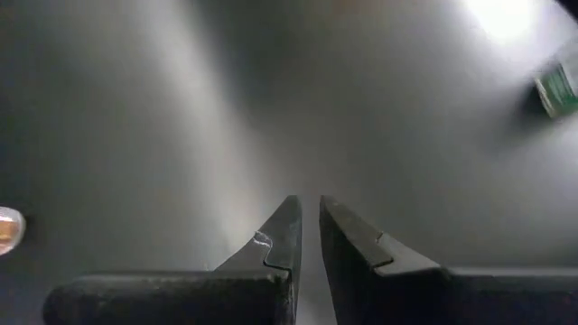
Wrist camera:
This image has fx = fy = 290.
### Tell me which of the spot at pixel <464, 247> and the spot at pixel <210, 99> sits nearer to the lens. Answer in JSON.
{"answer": "spot at pixel <464, 247>"}

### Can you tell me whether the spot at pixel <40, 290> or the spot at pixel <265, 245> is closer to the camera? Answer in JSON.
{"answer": "spot at pixel <265, 245>"}

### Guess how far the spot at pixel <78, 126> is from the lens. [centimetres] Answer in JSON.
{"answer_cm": 28.5}

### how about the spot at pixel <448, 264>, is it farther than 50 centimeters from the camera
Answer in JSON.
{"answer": false}

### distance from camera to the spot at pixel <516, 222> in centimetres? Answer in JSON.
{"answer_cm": 24.2}

